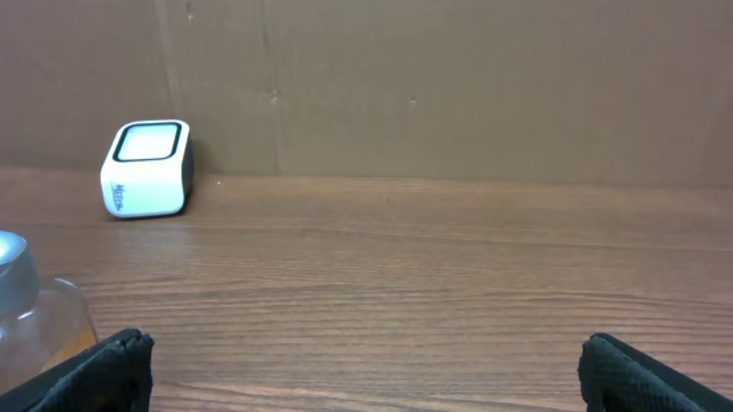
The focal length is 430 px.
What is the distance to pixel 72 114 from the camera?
637 millimetres

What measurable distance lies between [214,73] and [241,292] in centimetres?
33.7

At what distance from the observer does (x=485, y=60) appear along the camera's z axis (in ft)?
1.814

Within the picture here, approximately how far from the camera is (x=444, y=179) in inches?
24.77

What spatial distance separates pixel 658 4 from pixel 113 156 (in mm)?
685

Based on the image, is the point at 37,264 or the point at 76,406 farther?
the point at 37,264

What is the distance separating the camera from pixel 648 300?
386 mm

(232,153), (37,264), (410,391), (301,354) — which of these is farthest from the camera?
(232,153)

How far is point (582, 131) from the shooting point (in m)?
0.585

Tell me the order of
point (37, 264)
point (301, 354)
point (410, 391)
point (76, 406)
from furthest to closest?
point (37, 264), point (301, 354), point (410, 391), point (76, 406)

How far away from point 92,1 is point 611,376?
2.287ft

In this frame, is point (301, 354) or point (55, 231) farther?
point (55, 231)

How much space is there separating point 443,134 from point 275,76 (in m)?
0.246

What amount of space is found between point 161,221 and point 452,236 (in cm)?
34.4

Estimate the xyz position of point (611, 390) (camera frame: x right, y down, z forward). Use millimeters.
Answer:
(48, 36, 84)

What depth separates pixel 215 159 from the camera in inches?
25.58

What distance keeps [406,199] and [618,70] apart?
12.69 inches

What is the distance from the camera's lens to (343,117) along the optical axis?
0.603 meters

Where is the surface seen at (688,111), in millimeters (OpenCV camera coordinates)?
(432, -126, 560)

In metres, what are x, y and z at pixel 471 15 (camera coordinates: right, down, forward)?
(0.132, -0.240, 0.531)

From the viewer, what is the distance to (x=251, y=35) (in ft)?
1.848

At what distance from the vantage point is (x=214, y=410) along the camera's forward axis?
0.954 feet

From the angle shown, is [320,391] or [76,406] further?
[320,391]
